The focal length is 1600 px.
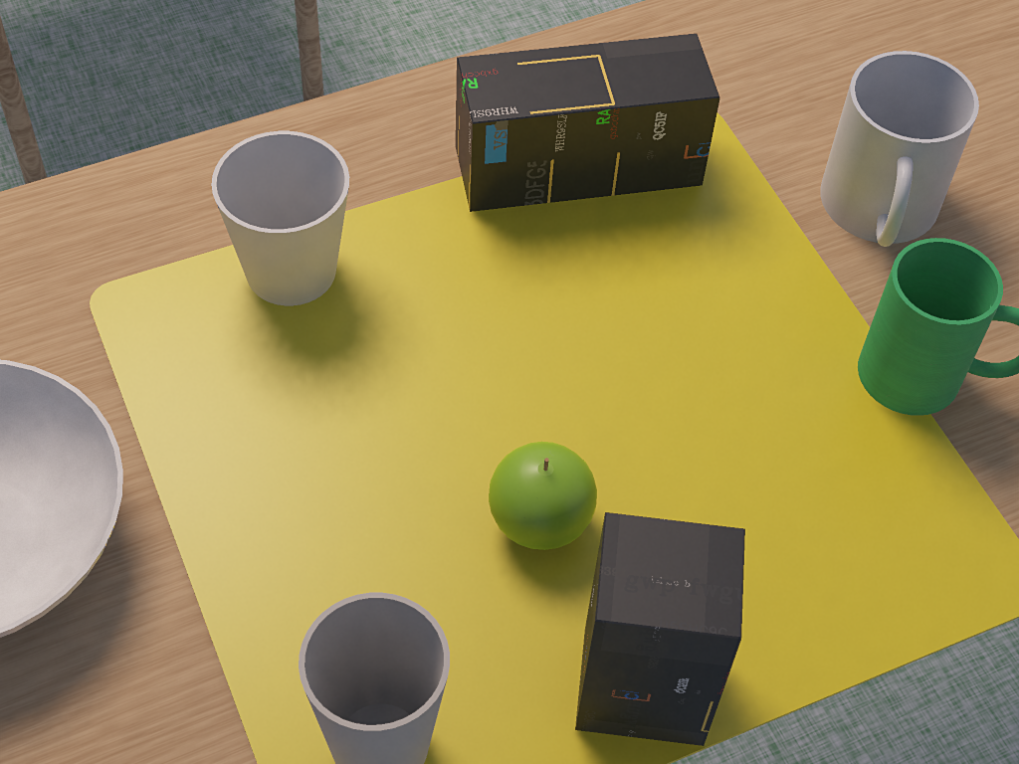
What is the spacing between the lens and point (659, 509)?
3.225 feet

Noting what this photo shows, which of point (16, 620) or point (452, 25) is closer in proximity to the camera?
point (16, 620)

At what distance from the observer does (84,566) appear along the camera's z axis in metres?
0.92

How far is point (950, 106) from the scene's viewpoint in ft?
3.59

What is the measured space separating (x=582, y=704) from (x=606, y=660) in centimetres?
5.9

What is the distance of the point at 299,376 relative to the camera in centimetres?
103.0

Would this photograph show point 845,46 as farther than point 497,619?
Yes

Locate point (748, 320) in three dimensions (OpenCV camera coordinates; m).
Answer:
(0.160, -0.041, 1.070)

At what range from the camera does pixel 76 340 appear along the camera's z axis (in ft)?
3.42

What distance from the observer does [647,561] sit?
0.81m

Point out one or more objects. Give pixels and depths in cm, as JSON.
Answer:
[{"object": "cup", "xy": [375, 677], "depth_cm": 87.7}, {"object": "mug", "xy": [893, 164], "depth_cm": 105.6}]

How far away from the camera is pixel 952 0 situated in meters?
1.27

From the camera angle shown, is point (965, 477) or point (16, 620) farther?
point (965, 477)

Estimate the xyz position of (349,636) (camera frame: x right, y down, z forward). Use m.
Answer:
(-0.083, 0.133, 0.838)

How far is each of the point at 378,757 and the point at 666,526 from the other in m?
0.19

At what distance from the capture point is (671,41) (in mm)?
1096

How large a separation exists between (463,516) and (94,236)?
0.34 m

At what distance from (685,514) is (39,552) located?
387 mm
